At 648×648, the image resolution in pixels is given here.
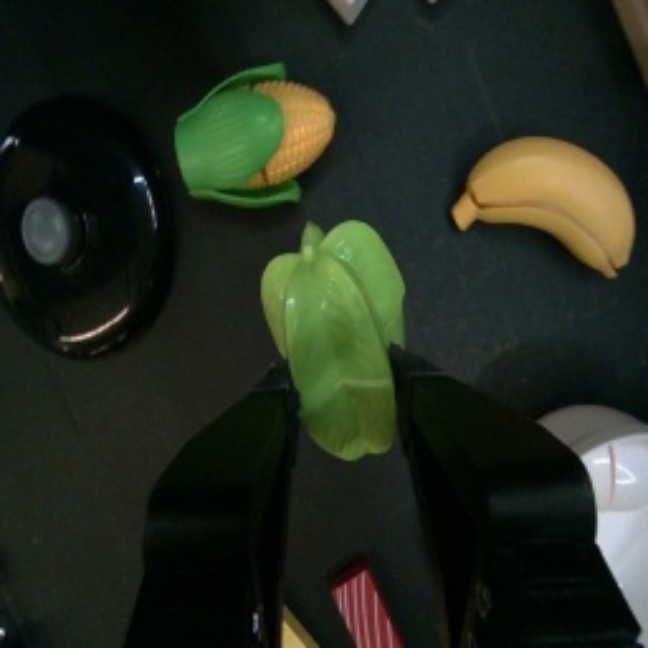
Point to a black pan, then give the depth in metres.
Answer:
(74, 224), 0.209 metres

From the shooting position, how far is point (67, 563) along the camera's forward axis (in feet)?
0.854

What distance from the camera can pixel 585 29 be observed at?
210mm

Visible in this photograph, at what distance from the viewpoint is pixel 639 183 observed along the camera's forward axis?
8.40 inches

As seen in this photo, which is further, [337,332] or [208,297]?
[208,297]

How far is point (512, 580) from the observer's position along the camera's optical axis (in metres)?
0.068

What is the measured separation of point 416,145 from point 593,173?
8.7 centimetres

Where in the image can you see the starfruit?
[335, 330]

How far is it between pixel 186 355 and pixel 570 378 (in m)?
0.224

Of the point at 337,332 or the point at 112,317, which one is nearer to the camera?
the point at 337,332

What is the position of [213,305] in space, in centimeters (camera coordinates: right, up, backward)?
(-6.4, 0.9, -23.4)

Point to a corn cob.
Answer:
(256, 132)

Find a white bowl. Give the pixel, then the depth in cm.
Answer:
(608, 469), 19.4 cm

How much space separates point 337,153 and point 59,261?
155 mm

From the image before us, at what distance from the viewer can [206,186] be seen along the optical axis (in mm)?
197

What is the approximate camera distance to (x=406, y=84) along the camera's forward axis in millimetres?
212

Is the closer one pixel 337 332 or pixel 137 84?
pixel 337 332

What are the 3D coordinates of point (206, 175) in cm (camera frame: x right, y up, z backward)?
(-5.7, 5.5, -19.3)

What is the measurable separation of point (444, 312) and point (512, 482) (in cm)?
15.7

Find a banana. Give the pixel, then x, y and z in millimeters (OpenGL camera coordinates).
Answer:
(553, 198), at (116, 48, -199)

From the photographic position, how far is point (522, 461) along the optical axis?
2.95 inches

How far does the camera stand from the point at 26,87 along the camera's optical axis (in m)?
0.228
